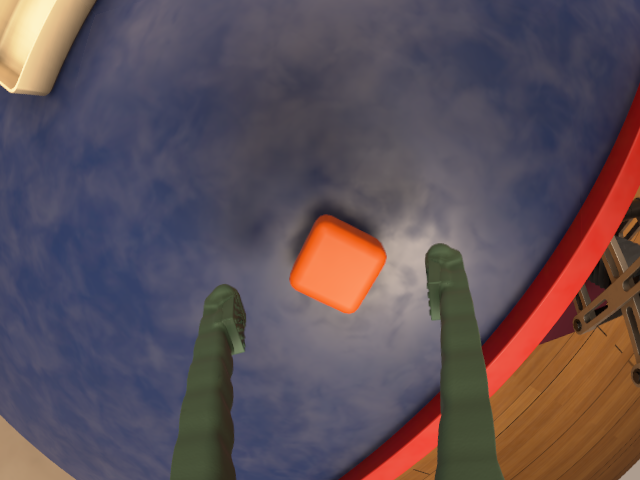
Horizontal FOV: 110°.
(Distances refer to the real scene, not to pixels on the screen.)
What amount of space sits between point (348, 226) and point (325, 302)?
0.05 metres

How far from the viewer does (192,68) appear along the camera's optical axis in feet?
0.67

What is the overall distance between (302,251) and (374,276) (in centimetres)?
4.7

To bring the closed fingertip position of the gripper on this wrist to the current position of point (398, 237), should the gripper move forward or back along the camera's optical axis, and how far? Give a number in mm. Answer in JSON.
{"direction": "forward", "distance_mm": 57}

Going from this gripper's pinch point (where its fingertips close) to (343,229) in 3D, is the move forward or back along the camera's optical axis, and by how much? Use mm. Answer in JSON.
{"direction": "forward", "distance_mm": 28}

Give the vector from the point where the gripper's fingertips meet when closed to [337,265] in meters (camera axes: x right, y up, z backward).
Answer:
(0.004, 0.009, -0.028)

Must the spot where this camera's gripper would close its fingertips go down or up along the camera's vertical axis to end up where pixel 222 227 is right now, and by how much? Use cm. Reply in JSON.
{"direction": "up", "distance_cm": 3.3}

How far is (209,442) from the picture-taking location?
0.224 ft

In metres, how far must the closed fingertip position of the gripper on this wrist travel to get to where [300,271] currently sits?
0.04

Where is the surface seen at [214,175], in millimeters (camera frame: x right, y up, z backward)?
(-74, 45, -224)

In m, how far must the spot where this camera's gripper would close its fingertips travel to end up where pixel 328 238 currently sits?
0.03

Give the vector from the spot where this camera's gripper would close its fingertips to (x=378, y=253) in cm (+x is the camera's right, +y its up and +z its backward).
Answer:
(2.9, 1.6, -2.7)

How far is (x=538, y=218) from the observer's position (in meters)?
0.22

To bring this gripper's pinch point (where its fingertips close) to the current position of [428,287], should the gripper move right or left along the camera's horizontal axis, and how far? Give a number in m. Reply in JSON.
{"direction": "right", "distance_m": 0.037}

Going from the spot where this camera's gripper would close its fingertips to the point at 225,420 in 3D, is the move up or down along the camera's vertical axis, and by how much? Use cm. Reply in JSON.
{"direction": "down", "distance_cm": 2.7}

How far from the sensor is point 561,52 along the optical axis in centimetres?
18.4

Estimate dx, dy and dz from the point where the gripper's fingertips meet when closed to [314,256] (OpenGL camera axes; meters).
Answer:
(-0.010, 0.014, -0.027)

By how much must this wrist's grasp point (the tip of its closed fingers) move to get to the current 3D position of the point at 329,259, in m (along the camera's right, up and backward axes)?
(-0.001, 0.012, -0.027)

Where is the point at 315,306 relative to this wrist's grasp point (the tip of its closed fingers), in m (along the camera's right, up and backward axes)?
(-0.010, -0.026, -0.074)
